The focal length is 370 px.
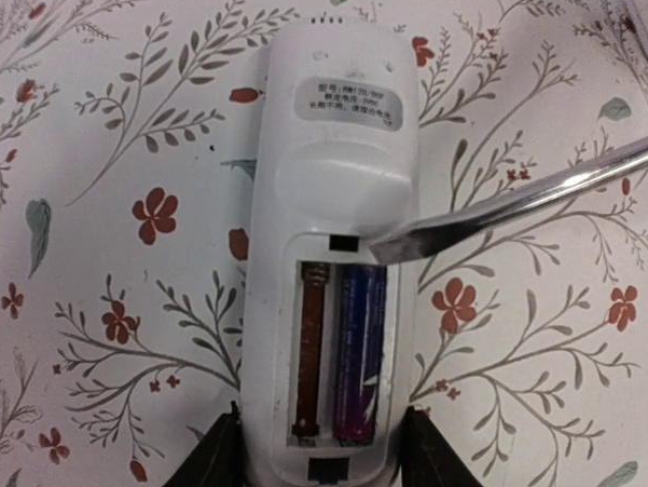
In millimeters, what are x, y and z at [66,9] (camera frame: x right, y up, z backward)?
(-120, 109, -118)

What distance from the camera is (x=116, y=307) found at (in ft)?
0.33

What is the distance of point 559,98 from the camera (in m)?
0.12

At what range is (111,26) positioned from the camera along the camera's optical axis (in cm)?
11.6

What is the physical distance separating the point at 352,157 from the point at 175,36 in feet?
0.29

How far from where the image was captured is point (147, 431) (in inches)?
3.78

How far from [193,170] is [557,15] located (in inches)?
6.71

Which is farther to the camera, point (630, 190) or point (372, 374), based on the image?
point (630, 190)

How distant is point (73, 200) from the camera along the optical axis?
10.6 cm

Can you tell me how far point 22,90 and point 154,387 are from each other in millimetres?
135

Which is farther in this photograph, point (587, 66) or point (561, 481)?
point (587, 66)

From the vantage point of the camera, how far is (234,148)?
109 millimetres

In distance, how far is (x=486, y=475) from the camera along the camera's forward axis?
0.10 m

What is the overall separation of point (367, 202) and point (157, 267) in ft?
0.21

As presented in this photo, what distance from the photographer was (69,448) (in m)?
0.09

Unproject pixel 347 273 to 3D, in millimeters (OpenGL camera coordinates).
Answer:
(6, -7, -85)

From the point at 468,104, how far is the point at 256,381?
0.358ft

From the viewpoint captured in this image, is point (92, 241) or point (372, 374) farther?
point (92, 241)

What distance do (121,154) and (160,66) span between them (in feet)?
0.12

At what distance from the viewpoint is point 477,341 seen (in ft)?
0.34

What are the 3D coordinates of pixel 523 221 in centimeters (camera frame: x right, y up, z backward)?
(6.5, 0.7, -10.8)
